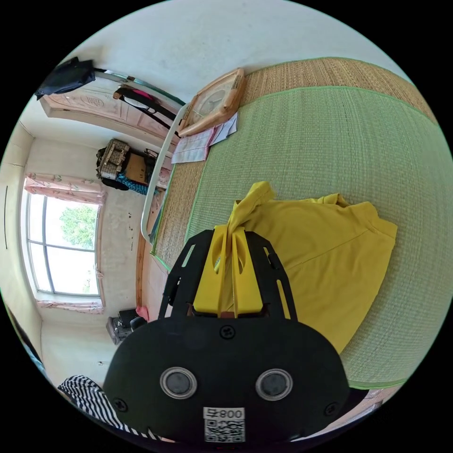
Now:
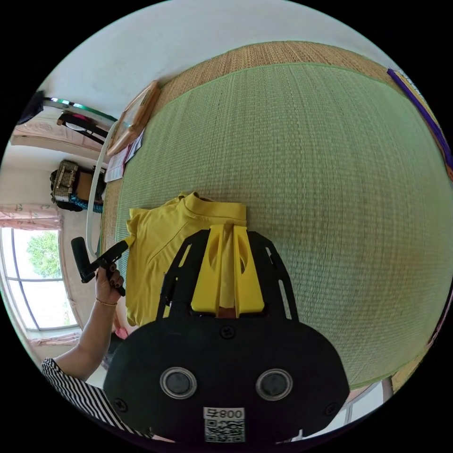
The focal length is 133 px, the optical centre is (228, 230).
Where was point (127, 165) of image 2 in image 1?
[213, 148]
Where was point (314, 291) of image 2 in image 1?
[409, 297]
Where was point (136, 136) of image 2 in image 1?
[225, 119]
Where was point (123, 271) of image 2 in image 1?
hidden
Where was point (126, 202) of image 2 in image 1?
[214, 187]
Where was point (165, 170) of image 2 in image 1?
[290, 164]
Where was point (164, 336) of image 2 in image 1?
on the gripper
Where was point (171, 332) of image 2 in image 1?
on the gripper
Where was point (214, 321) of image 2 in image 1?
on the gripper
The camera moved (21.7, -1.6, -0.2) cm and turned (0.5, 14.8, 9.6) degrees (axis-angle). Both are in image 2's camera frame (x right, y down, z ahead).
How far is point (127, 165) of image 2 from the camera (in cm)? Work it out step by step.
Same point in image 1: (213, 148)
Lens distortion: too large to triangulate
Depth by eye: about 45.7 cm
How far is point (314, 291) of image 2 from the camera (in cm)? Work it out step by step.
Same point in image 1: (409, 297)
Lens distortion: too large to triangulate
Depth by eye: about 15.8 cm
